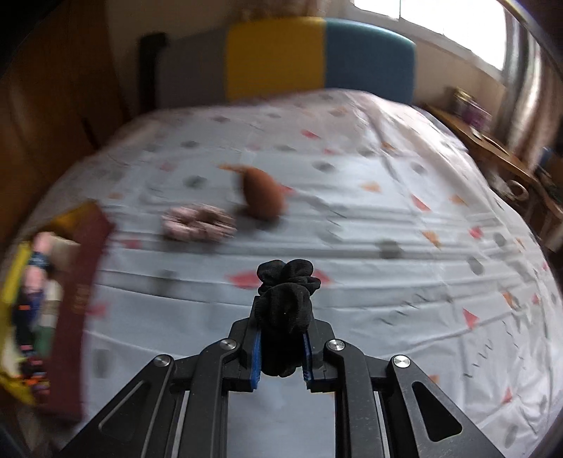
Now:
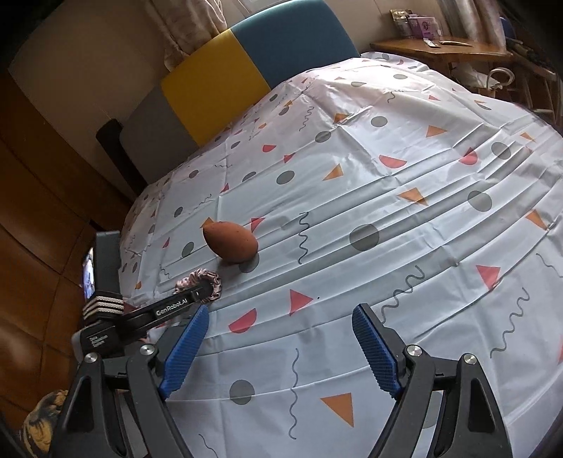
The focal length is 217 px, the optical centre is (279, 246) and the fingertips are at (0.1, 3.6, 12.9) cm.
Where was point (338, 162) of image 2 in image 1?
[377, 180]
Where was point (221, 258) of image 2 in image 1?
[246, 206]
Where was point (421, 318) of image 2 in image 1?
[420, 331]
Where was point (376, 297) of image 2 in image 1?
[388, 300]
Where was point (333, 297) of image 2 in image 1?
[355, 288]
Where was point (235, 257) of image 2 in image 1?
[262, 211]
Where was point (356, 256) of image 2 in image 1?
[378, 261]
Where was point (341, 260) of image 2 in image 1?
[365, 258]
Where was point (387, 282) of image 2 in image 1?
[398, 292]
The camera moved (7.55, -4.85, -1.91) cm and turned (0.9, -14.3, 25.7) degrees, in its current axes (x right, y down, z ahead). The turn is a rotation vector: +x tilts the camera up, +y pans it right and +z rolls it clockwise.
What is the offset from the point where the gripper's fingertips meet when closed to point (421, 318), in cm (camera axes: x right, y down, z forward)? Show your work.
In image 1: (420, 331)
Lens distortion: too large to triangulate
Depth ~ 13.7 cm
Right of the camera ~ 11.1 cm
Down from the camera ~ 5.7 cm
From the fingertips = (right, down, depth) - fingertips = (11.1, 5.7, 13.7) - (0.1, 3.6, 12.9) = (11.0, 2.1, 0.8) cm
Between the fingers? no
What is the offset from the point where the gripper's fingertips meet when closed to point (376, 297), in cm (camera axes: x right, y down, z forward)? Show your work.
In image 1: (388, 300)
Lens distortion: too large to triangulate
Depth ~ 16.7 cm
Right of the camera ~ 8.2 cm
Down from the camera ~ 4.3 cm
From the fingertips = (right, down, depth) - fingertips = (8.2, 4.3, 16.7) - (0.1, 3.6, 12.9) = (8.1, 0.7, 3.8) cm
Between the fingers? no
